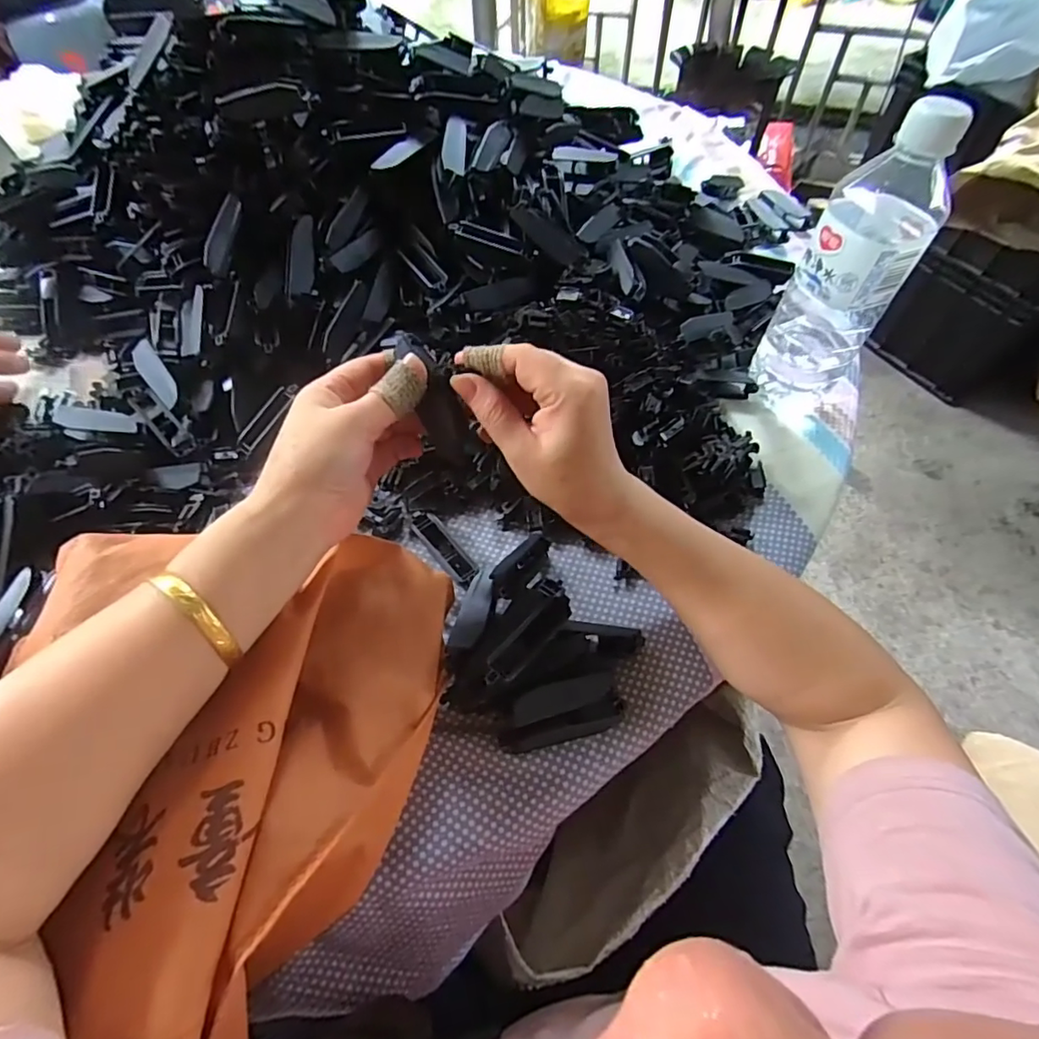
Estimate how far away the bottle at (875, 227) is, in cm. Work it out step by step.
Edge pixels: (949, 98), (760, 385)
Physical span ≈ 24.2 cm
Apparent span = √((949 − 760)² + (385 − 98)²) = 344 px
Focal length ≈ 550 px
Depth = focal length × physical span ÷ apparent span = 550 × 24.2 ÷ 344 = 38.7 cm
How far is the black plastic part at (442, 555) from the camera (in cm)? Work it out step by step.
Edge pixels: (413, 514), (470, 584)
Physical span ≈ 6.4 cm
Apparent span = √((470 − 413)² + (584 − 514)²) = 90 px
Depth = focal length × physical span ÷ apparent span = 550 × 6.4 ÷ 90 = 39.1 cm
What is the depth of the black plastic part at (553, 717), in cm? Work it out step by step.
Edge pixels: (498, 733), (621, 700)
Physical span ≈ 7.6 cm
Apparent span = √((621 − 498)² + (733 − 700)²) = 127 px
Depth = focal length × physical span ÷ apparent span = 550 × 7.6 ÷ 127 = 32.9 cm
